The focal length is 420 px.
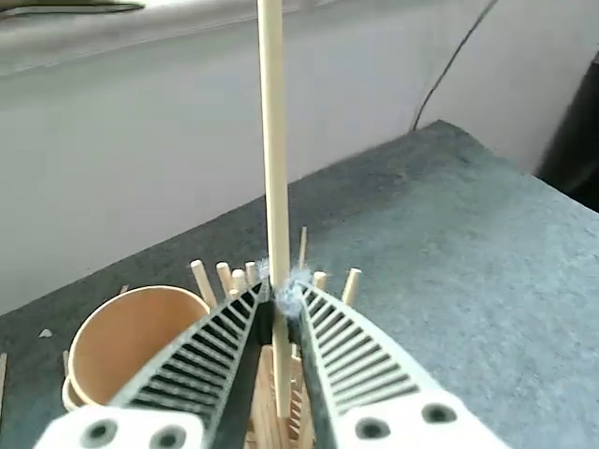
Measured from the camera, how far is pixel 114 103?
378 millimetres

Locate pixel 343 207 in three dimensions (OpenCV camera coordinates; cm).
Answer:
(5.8, -2.2, 57.1)

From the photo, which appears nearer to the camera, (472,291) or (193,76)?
(193,76)

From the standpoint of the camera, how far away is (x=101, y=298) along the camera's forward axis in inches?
17.92

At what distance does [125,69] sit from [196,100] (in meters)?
0.08

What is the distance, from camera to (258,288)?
5.34 inches

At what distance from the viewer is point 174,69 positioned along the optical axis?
0.39 meters

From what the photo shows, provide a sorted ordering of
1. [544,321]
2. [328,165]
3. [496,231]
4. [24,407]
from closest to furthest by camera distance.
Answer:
[24,407] → [544,321] → [496,231] → [328,165]

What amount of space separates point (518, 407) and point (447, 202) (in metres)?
0.28

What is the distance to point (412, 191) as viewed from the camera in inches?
23.65

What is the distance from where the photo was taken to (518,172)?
641mm

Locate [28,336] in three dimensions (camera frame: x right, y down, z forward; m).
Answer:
(-0.270, 0.112, 0.421)

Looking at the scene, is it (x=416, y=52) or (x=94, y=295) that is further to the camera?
(x=416, y=52)

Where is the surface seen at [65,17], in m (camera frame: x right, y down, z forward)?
(-0.169, -0.148, 0.304)

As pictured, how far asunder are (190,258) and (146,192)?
9.3 centimetres

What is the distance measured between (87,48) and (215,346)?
0.30 m

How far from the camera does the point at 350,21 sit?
47.9 cm

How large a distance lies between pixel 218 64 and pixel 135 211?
0.599 feet

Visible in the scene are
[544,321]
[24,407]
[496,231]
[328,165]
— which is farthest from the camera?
[328,165]

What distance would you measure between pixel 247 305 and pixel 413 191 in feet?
1.69

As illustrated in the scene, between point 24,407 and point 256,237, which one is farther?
point 256,237

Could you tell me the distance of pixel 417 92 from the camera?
64.5 centimetres

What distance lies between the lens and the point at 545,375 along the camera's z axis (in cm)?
41.0
